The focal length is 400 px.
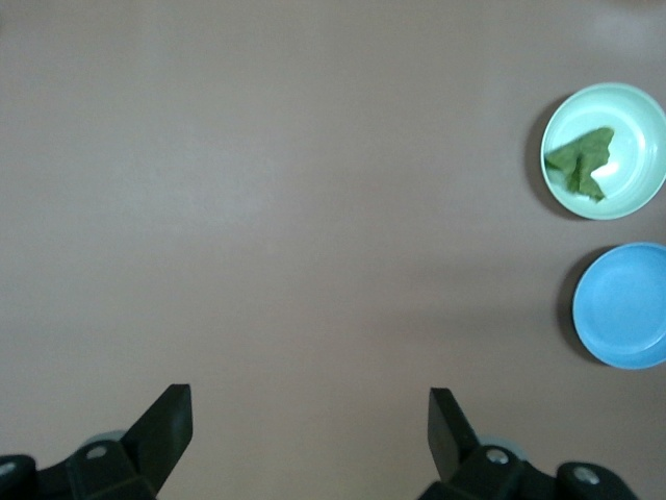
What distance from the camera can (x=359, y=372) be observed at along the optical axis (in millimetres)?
645

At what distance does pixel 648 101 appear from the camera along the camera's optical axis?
596 millimetres

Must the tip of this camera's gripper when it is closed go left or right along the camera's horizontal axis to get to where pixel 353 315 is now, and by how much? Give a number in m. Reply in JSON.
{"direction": "right", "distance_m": 0.037}

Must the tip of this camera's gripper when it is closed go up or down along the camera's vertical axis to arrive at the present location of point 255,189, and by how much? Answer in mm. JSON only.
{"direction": "up", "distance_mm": 163}

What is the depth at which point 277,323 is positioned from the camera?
63.7cm

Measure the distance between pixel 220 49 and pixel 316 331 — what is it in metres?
0.46

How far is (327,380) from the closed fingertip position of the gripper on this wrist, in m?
0.50

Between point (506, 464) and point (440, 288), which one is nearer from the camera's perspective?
point (506, 464)

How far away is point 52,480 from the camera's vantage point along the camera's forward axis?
0.343 ft

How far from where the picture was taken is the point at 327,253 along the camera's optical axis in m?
0.63

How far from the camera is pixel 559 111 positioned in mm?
593

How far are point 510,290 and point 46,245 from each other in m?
0.73

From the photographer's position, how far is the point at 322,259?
2.068 feet

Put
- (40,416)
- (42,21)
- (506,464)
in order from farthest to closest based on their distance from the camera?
(40,416)
(42,21)
(506,464)

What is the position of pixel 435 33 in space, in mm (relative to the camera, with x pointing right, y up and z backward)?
(150, 334, -606)

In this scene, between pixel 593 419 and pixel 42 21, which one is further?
pixel 593 419

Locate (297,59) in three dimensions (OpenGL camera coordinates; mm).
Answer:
(-59, 294, -606)

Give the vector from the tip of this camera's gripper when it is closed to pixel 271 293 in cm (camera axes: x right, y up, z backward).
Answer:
(-9.2, 0.2, -46.9)

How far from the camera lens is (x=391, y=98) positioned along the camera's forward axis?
0.61 m

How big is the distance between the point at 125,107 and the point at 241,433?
54.1 centimetres

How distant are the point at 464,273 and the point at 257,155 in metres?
0.37

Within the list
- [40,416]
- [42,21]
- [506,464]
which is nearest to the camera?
[506,464]

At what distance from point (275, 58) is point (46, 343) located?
0.57 meters

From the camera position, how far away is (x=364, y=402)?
648mm

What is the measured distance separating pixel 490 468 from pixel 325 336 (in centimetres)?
54.7

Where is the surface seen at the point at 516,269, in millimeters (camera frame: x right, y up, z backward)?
(285, -23, -636)
